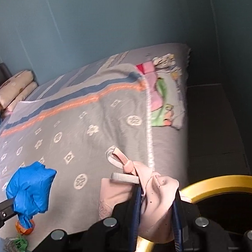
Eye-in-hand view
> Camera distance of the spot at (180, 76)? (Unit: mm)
796
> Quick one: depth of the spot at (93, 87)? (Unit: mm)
836
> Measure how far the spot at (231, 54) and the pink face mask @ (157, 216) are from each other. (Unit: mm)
1168
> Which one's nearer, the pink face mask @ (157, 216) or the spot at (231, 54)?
pink face mask @ (157, 216)
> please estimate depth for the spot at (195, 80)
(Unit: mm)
1538
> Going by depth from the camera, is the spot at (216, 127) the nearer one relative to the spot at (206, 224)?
no
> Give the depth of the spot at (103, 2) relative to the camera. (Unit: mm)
1288
